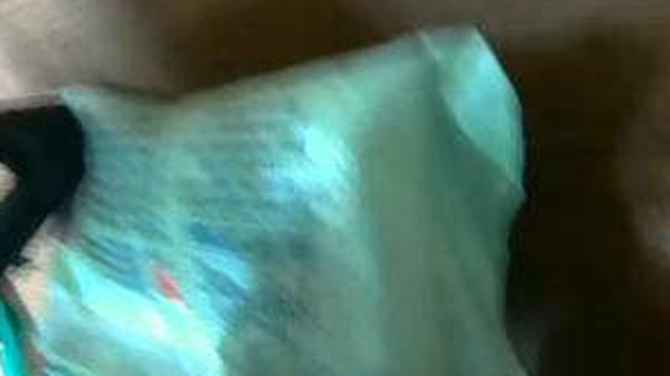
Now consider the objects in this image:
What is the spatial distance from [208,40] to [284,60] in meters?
0.016

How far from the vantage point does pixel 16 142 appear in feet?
0.428

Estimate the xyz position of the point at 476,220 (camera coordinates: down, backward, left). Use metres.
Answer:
(0.003, -0.072, -0.014)

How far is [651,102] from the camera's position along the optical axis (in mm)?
67

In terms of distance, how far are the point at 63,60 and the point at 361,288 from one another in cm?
10.5

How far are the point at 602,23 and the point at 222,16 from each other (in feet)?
0.191

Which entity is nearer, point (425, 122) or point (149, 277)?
point (425, 122)

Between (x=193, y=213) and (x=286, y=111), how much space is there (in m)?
0.026

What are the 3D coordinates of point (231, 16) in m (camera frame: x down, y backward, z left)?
(-0.025, -0.105, 0.015)

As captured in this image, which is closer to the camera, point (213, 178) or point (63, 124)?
point (213, 178)

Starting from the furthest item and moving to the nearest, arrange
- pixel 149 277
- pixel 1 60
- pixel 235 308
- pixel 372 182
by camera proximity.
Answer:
1. pixel 1 60
2. pixel 149 277
3. pixel 235 308
4. pixel 372 182

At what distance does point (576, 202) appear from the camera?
3.08 inches

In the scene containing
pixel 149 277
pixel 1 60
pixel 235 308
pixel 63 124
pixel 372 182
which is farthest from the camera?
pixel 1 60

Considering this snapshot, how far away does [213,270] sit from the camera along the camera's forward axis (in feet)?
0.301

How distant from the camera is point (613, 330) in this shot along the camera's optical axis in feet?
0.272

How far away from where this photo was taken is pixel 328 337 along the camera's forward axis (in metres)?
0.074

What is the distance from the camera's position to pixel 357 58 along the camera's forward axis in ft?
0.300

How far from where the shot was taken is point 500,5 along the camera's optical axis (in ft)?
0.242

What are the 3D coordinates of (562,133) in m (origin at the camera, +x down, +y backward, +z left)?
(-0.006, -0.076, -0.024)

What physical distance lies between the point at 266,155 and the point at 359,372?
0.025 meters

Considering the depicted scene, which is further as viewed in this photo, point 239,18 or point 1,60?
point 1,60

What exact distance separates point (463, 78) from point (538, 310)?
0.036 metres

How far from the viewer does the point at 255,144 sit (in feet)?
0.265
